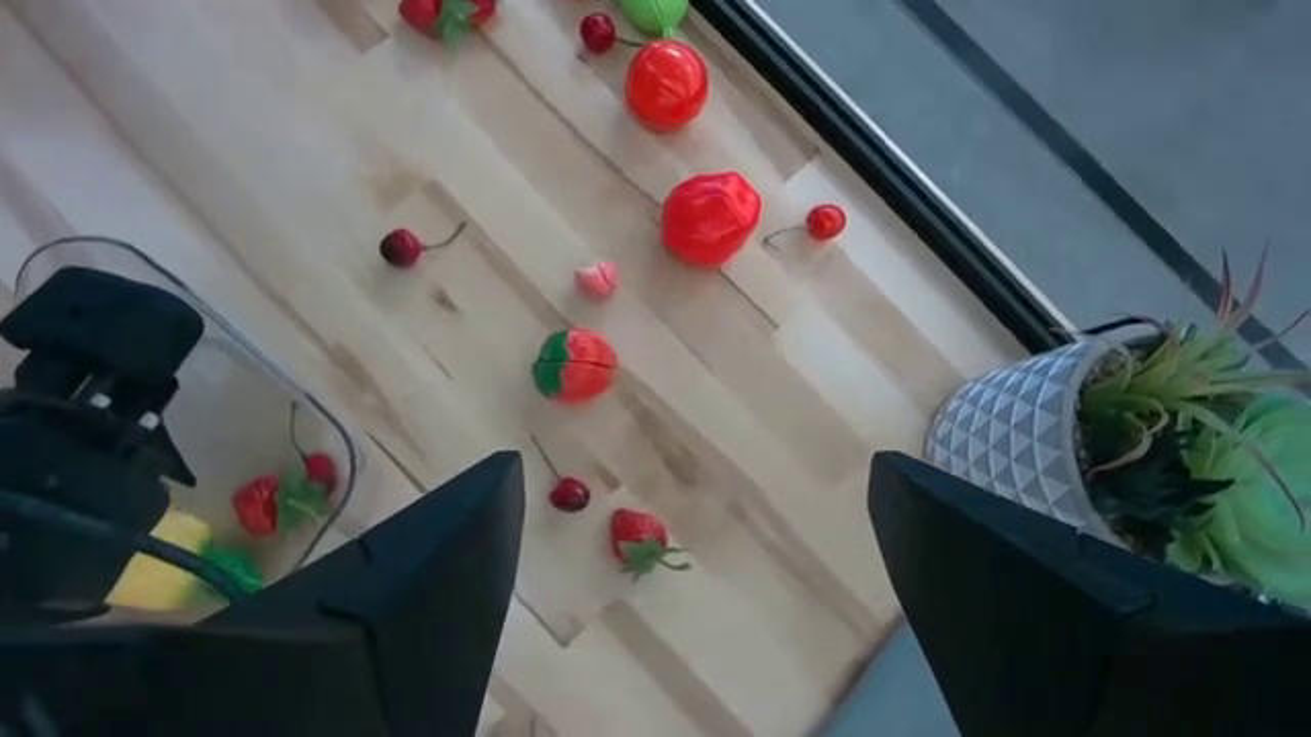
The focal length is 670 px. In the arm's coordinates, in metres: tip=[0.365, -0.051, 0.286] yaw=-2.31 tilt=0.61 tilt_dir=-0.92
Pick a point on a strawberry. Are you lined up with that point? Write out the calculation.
Strawberry: at (640, 535)
Spot straight below the gripper: (606, 512)
Offset right in the image ≈ 0.018 m
Offset up in the image ≈ -0.012 m
Image right, in the arm's axes = (cos(yaw), sin(yaw)) = (cos(-2.31), sin(-2.31)) = (-0.674, -0.739)
Image up, in the arm's axes = (-sin(yaw), cos(yaw)) = (0.739, -0.674)
Move = offset right · image right + offset up · image up = 0.018 · (-0.674, -0.739) + (-0.012) · (0.739, -0.674) = (-0.021, -0.005) m
New position = tip + move = (0.365, -0.051) + (-0.021, -0.005) = (0.344, -0.056) m
Distance to move = √((-0.021)² + (-0.005)²) = 0.022 m
Lined up (within 0.02 m)? 0.022 ≥ 0.02, so no
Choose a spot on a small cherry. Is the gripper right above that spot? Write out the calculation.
Small cherry: at (402, 246)
Spot straight below the gripper: (606, 512)
Offset right in the image ≈ -0.125 m
Offset up in the image ≈ 0.152 m
Image right, in the arm's axes = (cos(yaw), sin(yaw)) = (cos(-2.31), sin(-2.31)) = (-0.674, -0.739)
Image up, in the arm's axes = (-sin(yaw), cos(yaw)) = (0.739, -0.674)
Move = offset right · image right + offset up · image up = -0.125 · (-0.674, -0.739) + 0.152 · (0.739, -0.674) = (0.197, -0.010) m
New position = tip + move = (0.365, -0.051) + (0.197, -0.010) = (0.562, -0.061) m
Distance to move = √(0.197² + (-0.010)²) = 0.197 m
Lined up (within 0.02 m)? 0.197 ≥ 0.02, so no
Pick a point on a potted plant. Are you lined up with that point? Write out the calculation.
Potted plant: at (1131, 432)
Spot straight below the gripper: (606, 512)
Offset right in the image ≈ 0.230 m
Offset up in the image ≈ 0.034 m
Image right, in the arm's axes = (cos(yaw), sin(yaw)) = (cos(-2.31), sin(-2.31)) = (-0.674, -0.739)
Image up, in the arm's axes = (-sin(yaw), cos(yaw)) = (0.739, -0.674)
Move = offset right · image right + offset up · image up = 0.230 · (-0.674, -0.739) + 0.034 · (0.739, -0.674) = (-0.130, -0.193) m
New position = tip + move = (0.365, -0.051) + (-0.130, -0.193) = (0.235, -0.244) m
Distance to move = √((-0.130)² + (-0.193)²) = 0.233 m
Lined up (within 0.02 m)? 0.233 ≥ 0.02, so no
